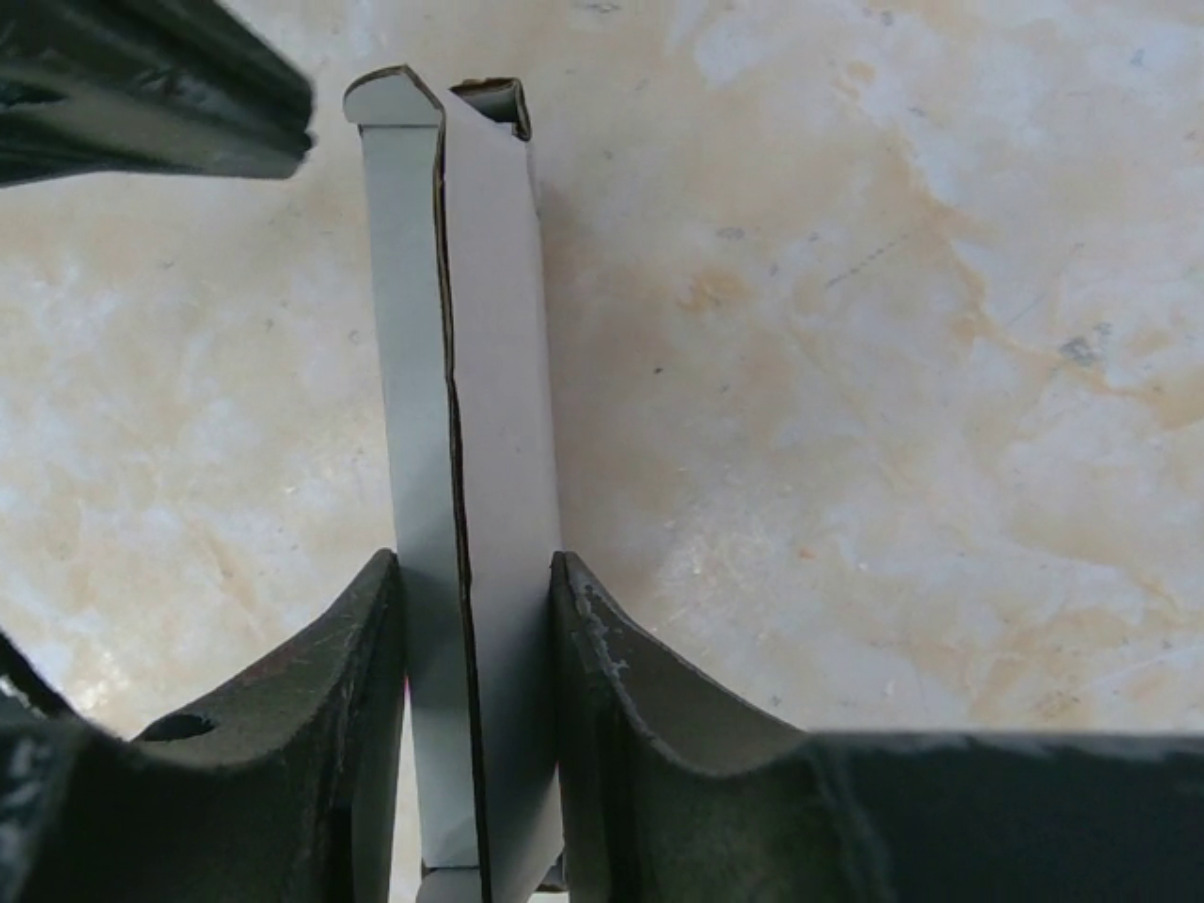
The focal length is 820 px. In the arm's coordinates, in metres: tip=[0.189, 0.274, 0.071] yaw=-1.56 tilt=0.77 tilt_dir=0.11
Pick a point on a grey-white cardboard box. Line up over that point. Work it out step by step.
Grey-white cardboard box: at (454, 217)
Going straight down, the gripper lands at: (485, 569)
Error right in the picture ≈ -0.001 m
Error up in the picture ≈ 0.057 m
Picture right, in the arm's axes = (cos(yaw), sin(yaw)) = (cos(-1.56), sin(-1.56)) = (0.011, -1.000)
Picture up, in the arm's axes = (-sin(yaw), cos(yaw)) = (1.000, 0.011)
Move = error right × picture right + error up × picture up = -0.001 × (0.011, -1.000) + 0.057 × (1.000, 0.011) = (0.057, 0.002) m
New position = tip + move = (0.189, 0.274) + (0.057, 0.002) = (0.246, 0.276) m
Distance to move = √(0.057² + 0.002²) = 0.057 m
Lined up already (within 0.02 m)? 0.057 ≥ 0.02, so no
